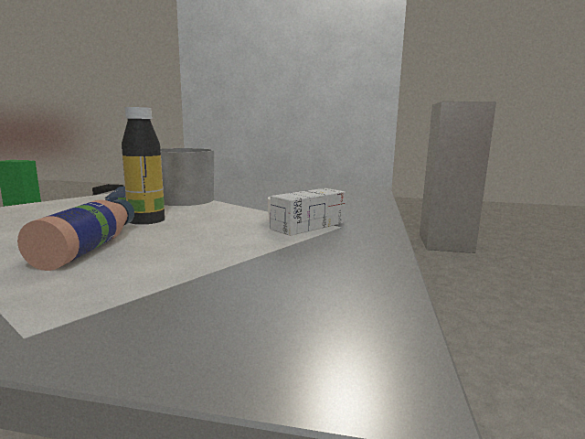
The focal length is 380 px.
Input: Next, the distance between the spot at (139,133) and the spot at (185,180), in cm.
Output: 13 cm
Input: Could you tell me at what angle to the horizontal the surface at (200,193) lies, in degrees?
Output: 88°
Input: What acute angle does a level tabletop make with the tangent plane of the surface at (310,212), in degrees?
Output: 90°
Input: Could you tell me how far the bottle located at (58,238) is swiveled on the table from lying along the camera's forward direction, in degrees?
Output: 4°
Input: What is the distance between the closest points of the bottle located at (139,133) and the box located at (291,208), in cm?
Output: 14 cm
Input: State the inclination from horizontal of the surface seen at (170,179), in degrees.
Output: 88°
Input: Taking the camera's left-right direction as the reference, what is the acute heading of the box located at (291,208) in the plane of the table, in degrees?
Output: 42°
